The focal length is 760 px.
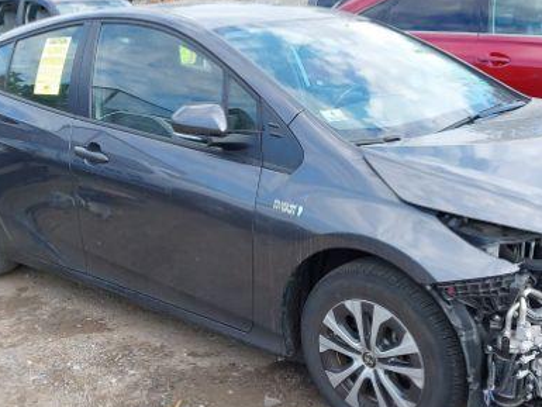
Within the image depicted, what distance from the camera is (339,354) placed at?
309cm

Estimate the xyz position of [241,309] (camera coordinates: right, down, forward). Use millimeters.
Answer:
(-131, 470, 3402)

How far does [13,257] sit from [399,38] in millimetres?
2650

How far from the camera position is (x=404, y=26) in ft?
22.5

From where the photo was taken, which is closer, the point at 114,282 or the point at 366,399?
the point at 366,399

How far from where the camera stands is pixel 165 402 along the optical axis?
345cm

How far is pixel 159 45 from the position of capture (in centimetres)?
376

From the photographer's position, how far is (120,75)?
390cm

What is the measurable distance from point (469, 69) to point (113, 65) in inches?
75.7

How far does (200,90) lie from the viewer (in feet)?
11.6

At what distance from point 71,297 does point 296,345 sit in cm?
197

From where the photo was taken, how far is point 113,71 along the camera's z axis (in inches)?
155

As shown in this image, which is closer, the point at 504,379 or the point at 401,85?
the point at 504,379

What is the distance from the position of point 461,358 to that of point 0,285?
10.9 feet

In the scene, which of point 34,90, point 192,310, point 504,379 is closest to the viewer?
point 504,379

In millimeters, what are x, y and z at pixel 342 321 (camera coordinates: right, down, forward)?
(286, 470, 3019)

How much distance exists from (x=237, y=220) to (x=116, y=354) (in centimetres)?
116

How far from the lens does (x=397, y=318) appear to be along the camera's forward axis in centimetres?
281

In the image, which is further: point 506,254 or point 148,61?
point 148,61

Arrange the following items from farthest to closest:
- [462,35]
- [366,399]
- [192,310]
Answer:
[462,35], [192,310], [366,399]

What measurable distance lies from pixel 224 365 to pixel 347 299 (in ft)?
3.40

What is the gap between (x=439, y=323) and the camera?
2.71 m

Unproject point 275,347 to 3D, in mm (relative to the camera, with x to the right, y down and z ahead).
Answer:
(19, 628, 3330)
